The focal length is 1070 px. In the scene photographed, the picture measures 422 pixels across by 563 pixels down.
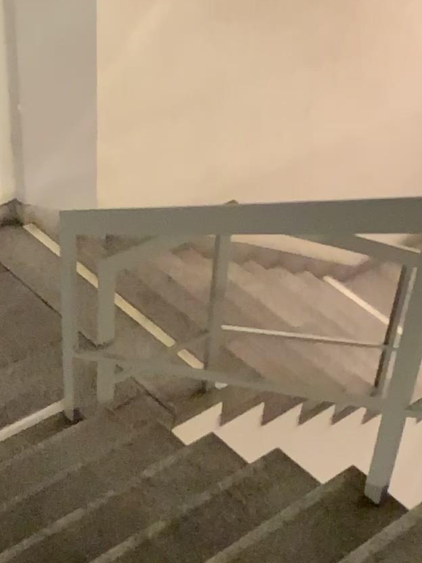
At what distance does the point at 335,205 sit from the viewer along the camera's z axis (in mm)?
2569

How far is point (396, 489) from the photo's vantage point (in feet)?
8.51

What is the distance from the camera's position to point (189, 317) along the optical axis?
4.35 metres

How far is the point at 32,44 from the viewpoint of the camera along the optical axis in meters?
4.95

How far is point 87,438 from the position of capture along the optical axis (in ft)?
12.7

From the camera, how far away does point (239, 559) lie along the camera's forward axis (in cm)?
269

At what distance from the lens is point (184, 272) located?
14.6 feet

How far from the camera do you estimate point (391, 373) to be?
8.09 feet

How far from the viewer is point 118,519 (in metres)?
3.12
